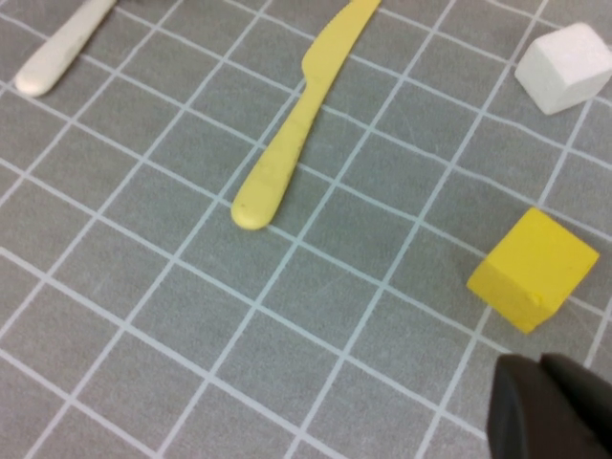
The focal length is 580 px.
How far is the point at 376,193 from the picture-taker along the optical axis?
0.29 m

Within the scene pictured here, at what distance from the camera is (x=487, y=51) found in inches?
12.94

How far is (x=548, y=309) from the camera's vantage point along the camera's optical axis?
0.23m

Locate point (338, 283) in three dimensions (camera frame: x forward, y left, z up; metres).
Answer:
(0.273, -0.016, -0.019)

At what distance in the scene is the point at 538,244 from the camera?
24.4 cm

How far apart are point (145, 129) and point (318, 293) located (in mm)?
129

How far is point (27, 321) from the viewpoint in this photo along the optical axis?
0.27m

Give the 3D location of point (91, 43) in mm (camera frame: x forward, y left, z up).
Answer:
(333, 121, 113)

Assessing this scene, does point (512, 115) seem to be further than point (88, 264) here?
Yes

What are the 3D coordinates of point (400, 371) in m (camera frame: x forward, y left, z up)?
(0.257, -0.043, -0.057)

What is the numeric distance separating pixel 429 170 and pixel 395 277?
0.06 meters

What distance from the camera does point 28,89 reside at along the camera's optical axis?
1.039 ft

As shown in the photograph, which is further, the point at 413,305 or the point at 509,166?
the point at 509,166

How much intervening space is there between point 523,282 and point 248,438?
5.16 inches

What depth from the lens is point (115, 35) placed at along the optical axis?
0.34m

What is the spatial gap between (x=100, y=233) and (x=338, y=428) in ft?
0.48

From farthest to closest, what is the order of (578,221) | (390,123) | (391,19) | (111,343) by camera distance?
(391,19)
(390,123)
(578,221)
(111,343)

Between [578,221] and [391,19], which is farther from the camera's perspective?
[391,19]

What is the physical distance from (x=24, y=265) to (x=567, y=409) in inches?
10.09

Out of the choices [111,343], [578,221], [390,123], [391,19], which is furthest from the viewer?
[391,19]

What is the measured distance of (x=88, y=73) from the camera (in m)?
0.32

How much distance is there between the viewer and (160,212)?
28.9cm

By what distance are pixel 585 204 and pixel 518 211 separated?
0.03 m
